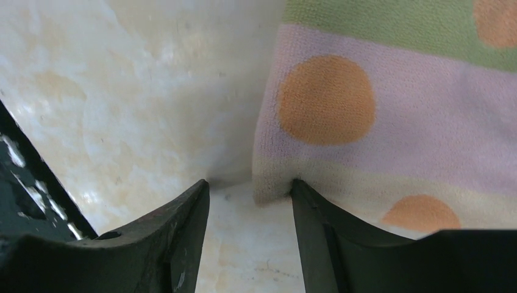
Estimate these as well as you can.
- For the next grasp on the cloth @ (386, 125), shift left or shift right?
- Right.
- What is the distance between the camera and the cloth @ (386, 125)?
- I'd say 0.136m.
